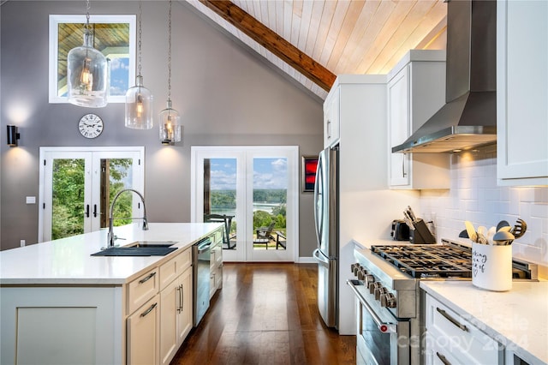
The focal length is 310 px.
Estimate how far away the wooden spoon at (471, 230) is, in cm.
142.3
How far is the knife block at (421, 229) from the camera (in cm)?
252.9
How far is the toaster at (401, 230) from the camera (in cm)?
268.9
